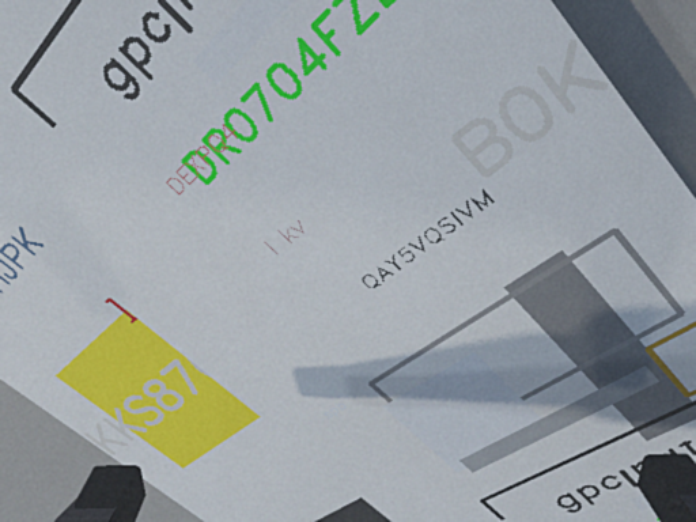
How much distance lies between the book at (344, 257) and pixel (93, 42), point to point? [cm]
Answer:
6.1
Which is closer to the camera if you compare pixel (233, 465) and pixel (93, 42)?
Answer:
pixel (93, 42)
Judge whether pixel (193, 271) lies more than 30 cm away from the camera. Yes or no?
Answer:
no
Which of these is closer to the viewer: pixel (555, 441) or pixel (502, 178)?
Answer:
pixel (502, 178)
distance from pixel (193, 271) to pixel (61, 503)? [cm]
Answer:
12.2
